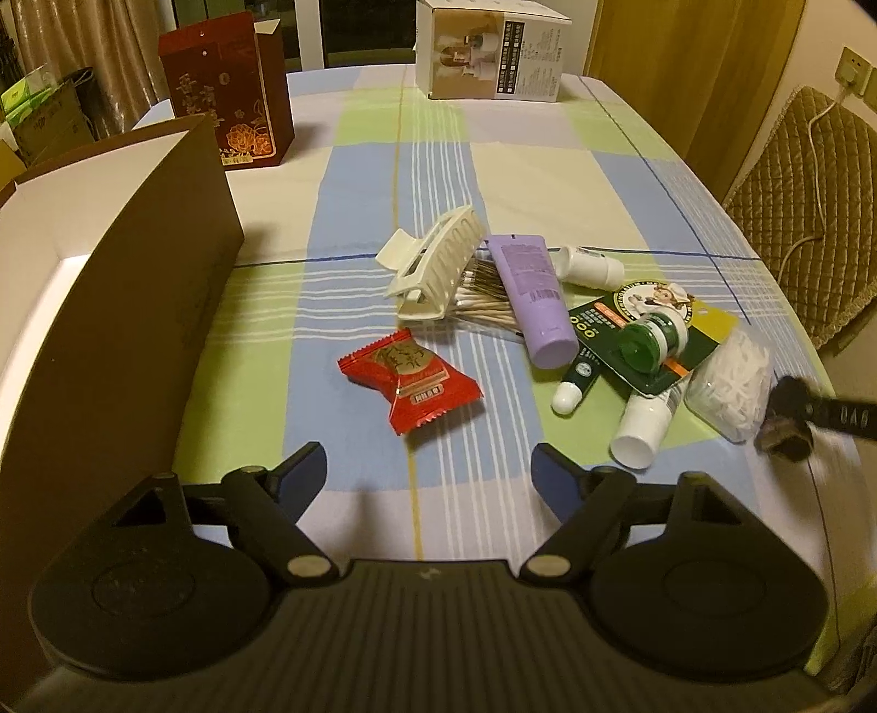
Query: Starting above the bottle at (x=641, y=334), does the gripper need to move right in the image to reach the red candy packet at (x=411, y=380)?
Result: no
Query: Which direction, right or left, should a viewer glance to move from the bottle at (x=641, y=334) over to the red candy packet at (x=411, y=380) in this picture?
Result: left
